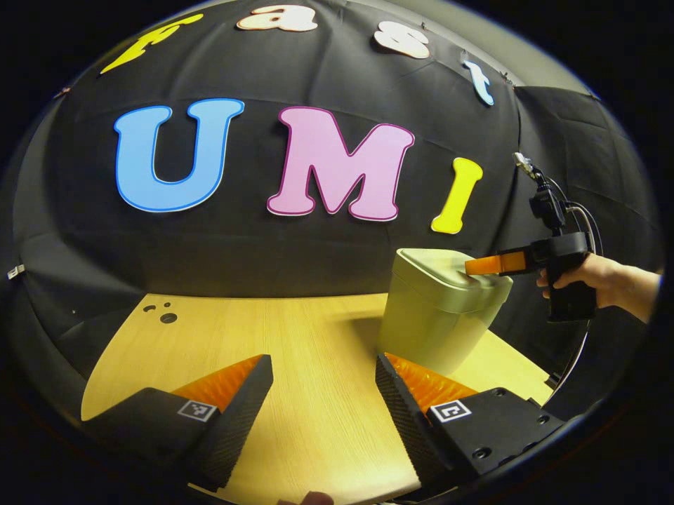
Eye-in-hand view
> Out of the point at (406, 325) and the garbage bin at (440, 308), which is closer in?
The garbage bin at (440, 308) is closer to the camera.
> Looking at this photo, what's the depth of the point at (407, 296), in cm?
Somewhere near 40.1 centimeters.
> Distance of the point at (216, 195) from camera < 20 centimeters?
No
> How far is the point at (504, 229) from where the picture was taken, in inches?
Roughly 31.0 inches.
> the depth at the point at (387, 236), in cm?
Roughly 64.0 centimeters.
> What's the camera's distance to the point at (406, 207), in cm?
Estimated at 61.3 centimeters.
